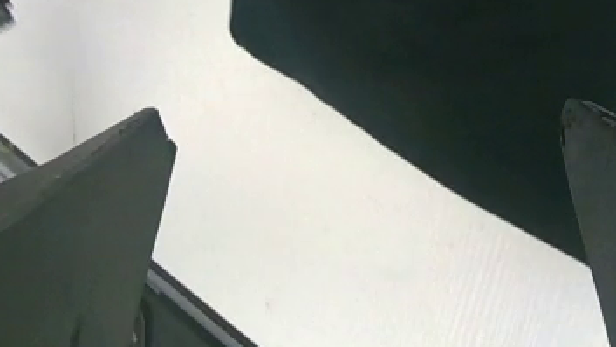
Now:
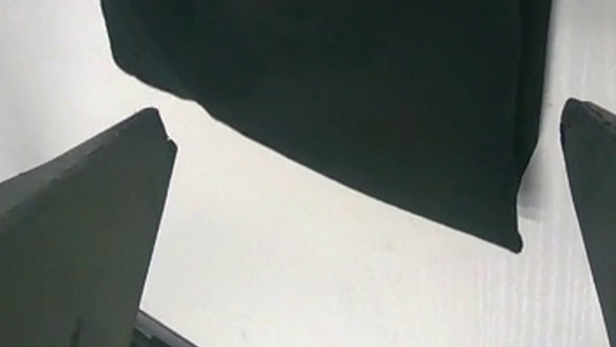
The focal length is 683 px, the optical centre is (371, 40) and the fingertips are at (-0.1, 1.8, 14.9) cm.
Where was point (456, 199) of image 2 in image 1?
[543, 208]
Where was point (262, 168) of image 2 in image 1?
[339, 151]
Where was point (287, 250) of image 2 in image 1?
[341, 229]
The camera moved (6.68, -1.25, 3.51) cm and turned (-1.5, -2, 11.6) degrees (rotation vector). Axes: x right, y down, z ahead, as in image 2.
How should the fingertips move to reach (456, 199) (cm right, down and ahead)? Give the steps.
Match in image 1: (543, 208)
Lens distortion: small
With the camera's turn undone = (543, 208) rotated by (1.5, 2, -11.6) degrees = (596, 150)
Parallax in x = 596 - 456 = 140 px
Pixels from centre = 596 - 371 = 225 px
Depth = (focal length * move right - pixels from centre * move ahead) / parallax = (683 * 6.68 - 225 * 3.51) / 140 = (4562.44 - 789.75) / 140 = 3772.69 / 140 = 26.9 cm
Right of the camera = (x - centre x) * depth / focal length = (456 - 371) * 26.9 / 683 = 3.3 cm
Down from the camera = (y - centre y) * depth / focal length = (199 - 40) * 26.9 / 683 = 6.3 cm
From the fingertips = (right, down, depth) - fingertips = (3.3, 6.3, 26.9) - (-0.1, 1.8, 14.9) = (3.4, 4.5, 12.0) cm
Is that point where the fingertips would close? no
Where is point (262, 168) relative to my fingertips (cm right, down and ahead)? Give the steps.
Match in image 1: (339, 151)
Lens distortion: small
With the camera's turn undone = (339, 151) rotated by (1.5, 2, -11.6) degrees = (384, 135)
Parallax in x = 384 - 262 = 122 px
Pixels from centre = 384 - 371 = 13 px
Depth = (focal length * move right - pixels from centre * move ahead) / parallax = (683 * 6.68 - 13 * 3.51) / 122 = (4562.44 - 45.63) / 122 = 4516.81 / 122 = 37.0 cm
Right of the camera = (x - centre x) * depth / focal length = (262 - 371) * 37.0 / 683 = -5.9 cm
Down from the camera = (y - centre y) * depth / focal length = (168 - 40) * 37.0 / 683 = 6.9 cm
From the fingertips = (right, down, depth) - fingertips = (-5.9, 6.9, 37.0) - (-0.1, 1.8, 14.9) = (-5.8, 5.1, 22.1) cm
Is that point where the fingertips would close? no
